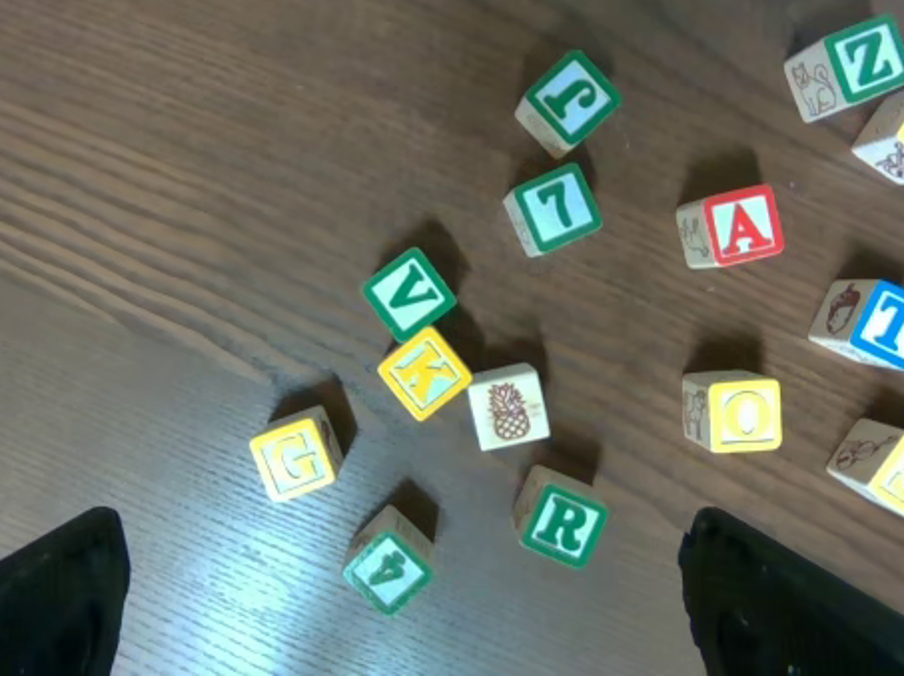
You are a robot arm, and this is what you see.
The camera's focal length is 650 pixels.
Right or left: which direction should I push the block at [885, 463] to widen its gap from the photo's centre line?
right

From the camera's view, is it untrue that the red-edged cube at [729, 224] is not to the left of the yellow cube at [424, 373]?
no

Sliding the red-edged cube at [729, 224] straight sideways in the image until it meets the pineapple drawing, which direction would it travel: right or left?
left

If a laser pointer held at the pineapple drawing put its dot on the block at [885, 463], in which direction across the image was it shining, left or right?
right

